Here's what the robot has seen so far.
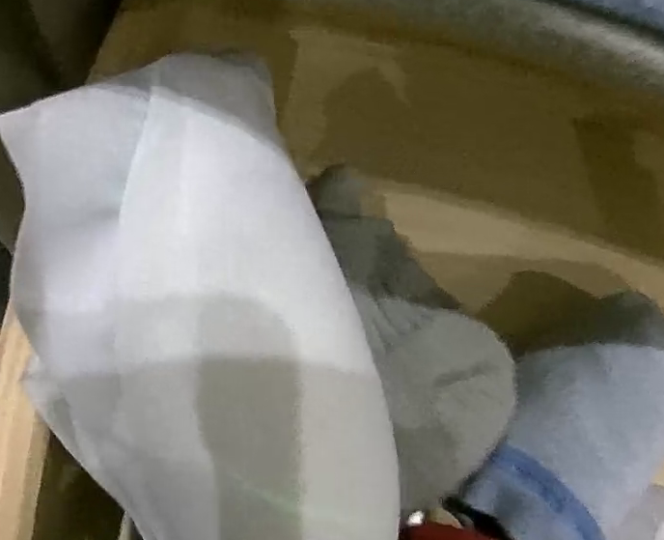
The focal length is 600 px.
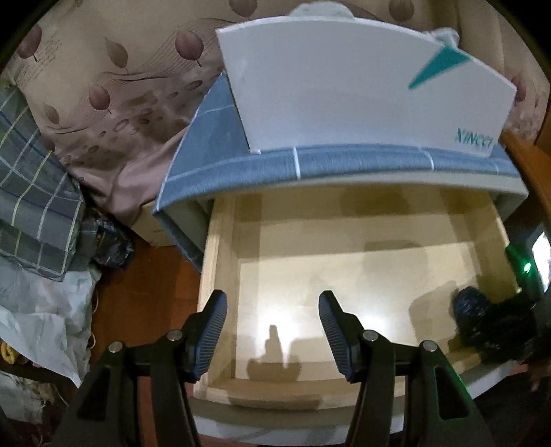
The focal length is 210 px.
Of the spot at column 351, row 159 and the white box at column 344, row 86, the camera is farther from the spot at column 351, row 159.
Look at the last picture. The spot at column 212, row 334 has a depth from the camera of 88 mm.
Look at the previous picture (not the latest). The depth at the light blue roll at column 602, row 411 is 148 mm.
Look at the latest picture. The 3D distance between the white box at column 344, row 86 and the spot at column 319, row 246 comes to 200 mm.
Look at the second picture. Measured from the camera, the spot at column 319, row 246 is 277 mm away.
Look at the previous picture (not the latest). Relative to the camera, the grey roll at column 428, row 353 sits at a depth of 148 mm.
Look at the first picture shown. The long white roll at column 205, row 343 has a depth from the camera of 84 mm.
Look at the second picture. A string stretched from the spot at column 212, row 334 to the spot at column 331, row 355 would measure 180 mm.
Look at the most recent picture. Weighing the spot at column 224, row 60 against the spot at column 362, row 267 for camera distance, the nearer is the spot at column 224, row 60.
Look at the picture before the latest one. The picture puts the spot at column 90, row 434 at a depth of 85 mm.
